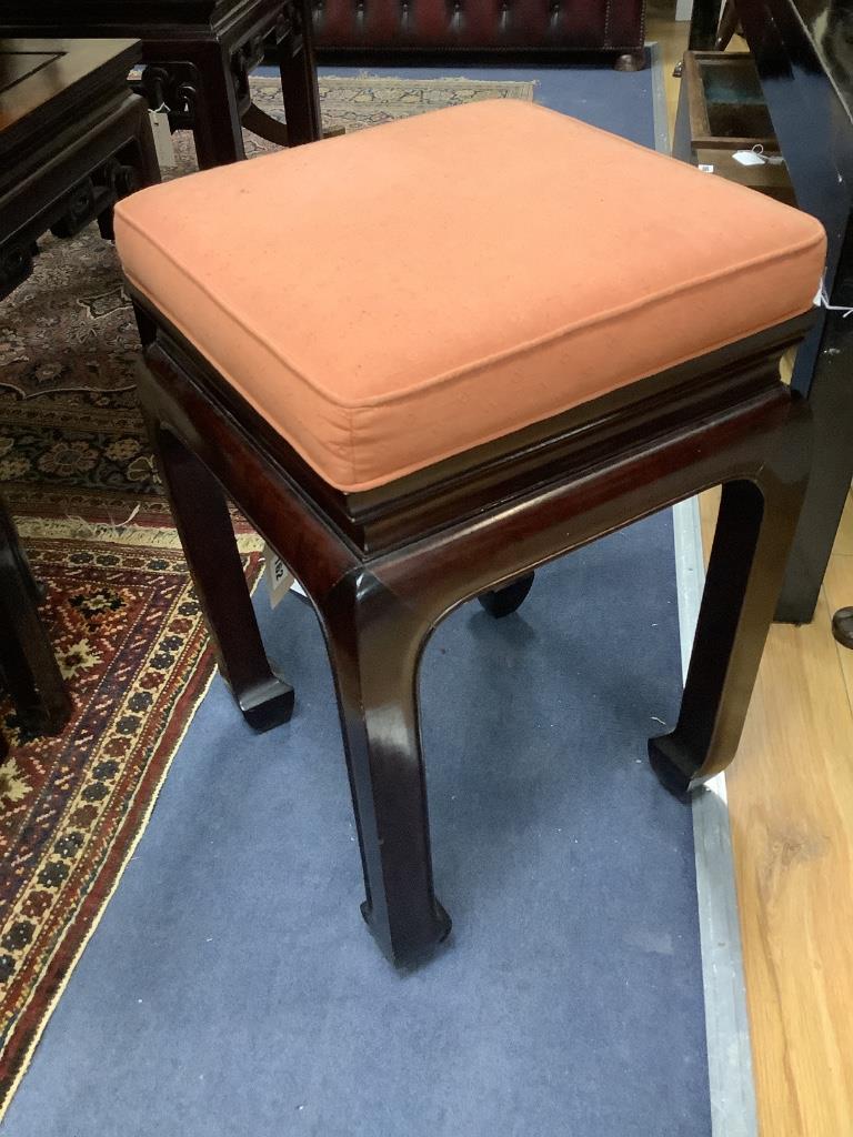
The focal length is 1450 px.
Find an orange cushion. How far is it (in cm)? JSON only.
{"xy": [458, 277], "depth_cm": 110.5}
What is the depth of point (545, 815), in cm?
156.9
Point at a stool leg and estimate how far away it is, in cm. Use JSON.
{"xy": [387, 763], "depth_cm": 119.7}
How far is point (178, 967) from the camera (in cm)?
143.2
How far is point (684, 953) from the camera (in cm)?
142.8
